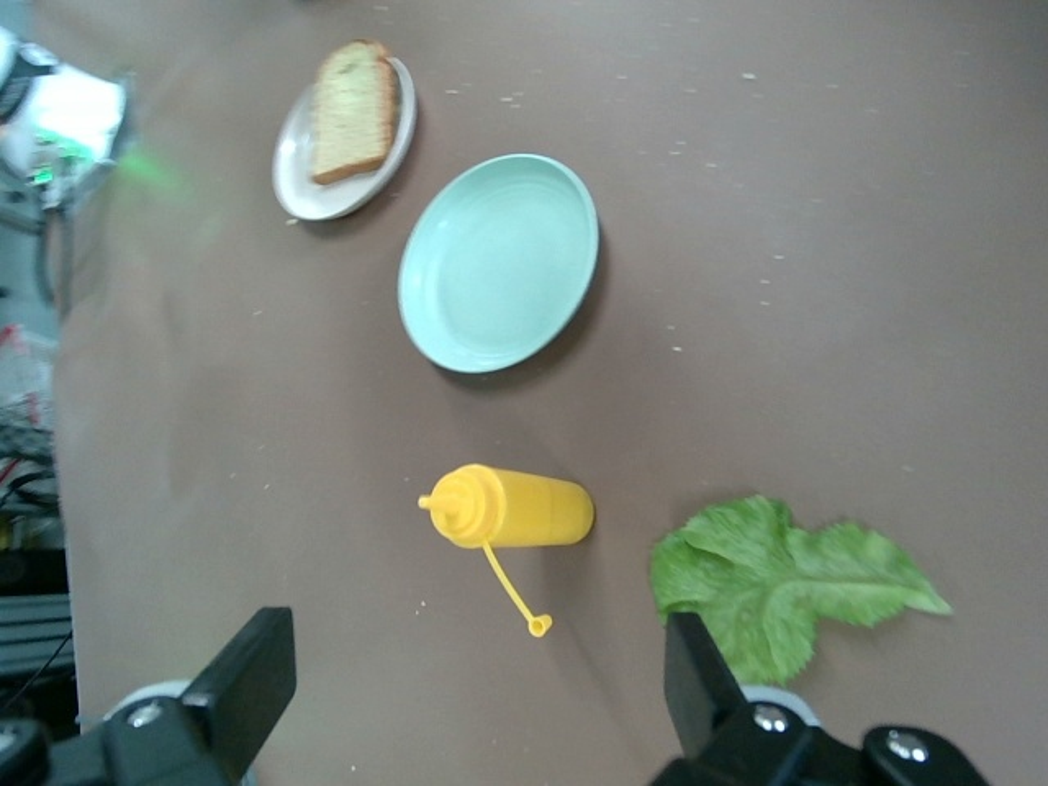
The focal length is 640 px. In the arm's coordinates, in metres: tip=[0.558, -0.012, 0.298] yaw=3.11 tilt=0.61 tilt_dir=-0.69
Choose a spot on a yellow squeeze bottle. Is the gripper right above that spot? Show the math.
Yellow squeeze bottle: pixel (482, 506)
Going straight down, the gripper lands at: (728, 578)
Offset right in the picture: about -0.101 m
Offset up in the picture: about 0.044 m
Picture right, in the arm's axes = (cos(yaw), sin(yaw)) = (cos(3.11), sin(3.11)) = (-1.000, 0.032)
Picture up, in the arm's axes = (-sin(yaw), cos(yaw)) = (-0.032, -1.000)
Move = offset right * picture right + offset up * picture up = -0.101 * (-1.000, 0.032) + 0.044 * (-0.032, -1.000) = (0.100, -0.047) m
Target = tip + move = (0.558, -0.012) + (0.100, -0.047) = (0.658, -0.059) m
Length of the move = sqrt(0.100^2 + (-0.047)^2) = 0.110 m
Lined up (within 0.02 m)? 0.110 >= 0.02, so no
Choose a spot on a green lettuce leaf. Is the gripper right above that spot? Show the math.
Green lettuce leaf: pixel (755, 573)
Going straight down, the gripper lands at: (728, 578)
Offset right in the picture: about 0.017 m
Offset up in the picture: about 0.003 m
Picture right, in the arm's axes = (cos(yaw), sin(yaw)) = (cos(3.11), sin(3.11)) = (-1.000, 0.032)
Picture up, in the arm's axes = (-sin(yaw), cos(yaw)) = (-0.032, -1.000)
Move = offset right * picture right + offset up * picture up = 0.017 * (-1.000, 0.032) + 0.003 * (-0.032, -1.000) = (-0.017, -0.002) m
Target = tip + move = (0.558, -0.012) + (-0.017, -0.002) = (0.541, -0.014) m
Length of the move = sqrt((-0.017)^2 + (-0.002)^2) = 0.017 m
Lined up (within 0.02 m)? 0.017 < 0.02, so yes
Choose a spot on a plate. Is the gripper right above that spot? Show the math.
Plate: pixel (500, 254)
Going straight down, the gripper lands at: (728, 578)
Offset right in the picture: about -0.177 m
Offset up in the picture: about 0.279 m
Picture right, in the arm's axes = (cos(yaw), sin(yaw)) = (cos(3.11), sin(3.11)) = (-1.000, 0.032)
Picture up, in the arm's axes = (-sin(yaw), cos(yaw)) = (-0.032, -1.000)
Move = offset right * picture right + offset up * picture up = -0.177 * (-1.000, 0.032) + 0.279 * (-0.032, -1.000) = (0.168, -0.285) m
Target = tip + move = (0.558, -0.012) + (0.168, -0.285) = (0.726, -0.297) m
Length of the move = sqrt(0.168^2 + (-0.285)^2) = 0.331 m
Lined up (within 0.02 m)? 0.331 >= 0.02, so no
